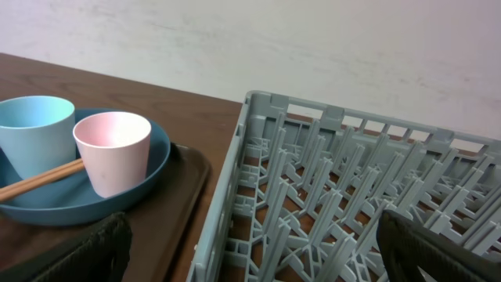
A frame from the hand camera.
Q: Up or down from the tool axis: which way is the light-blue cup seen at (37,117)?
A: down
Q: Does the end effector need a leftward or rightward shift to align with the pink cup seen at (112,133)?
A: left
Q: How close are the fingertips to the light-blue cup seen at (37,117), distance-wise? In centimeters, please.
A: 32.4
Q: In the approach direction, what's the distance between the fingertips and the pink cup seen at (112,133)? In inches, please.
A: 8.1
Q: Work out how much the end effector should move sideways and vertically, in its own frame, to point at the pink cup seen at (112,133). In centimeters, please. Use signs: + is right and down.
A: [-16.4, 4.7]
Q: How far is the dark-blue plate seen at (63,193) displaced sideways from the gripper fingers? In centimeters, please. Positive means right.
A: -21.2
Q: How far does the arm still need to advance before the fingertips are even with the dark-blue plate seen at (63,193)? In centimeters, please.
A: 16.3
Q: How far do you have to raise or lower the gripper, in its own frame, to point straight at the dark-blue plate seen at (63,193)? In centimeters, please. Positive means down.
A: 10.3
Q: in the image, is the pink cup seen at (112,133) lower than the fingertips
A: no
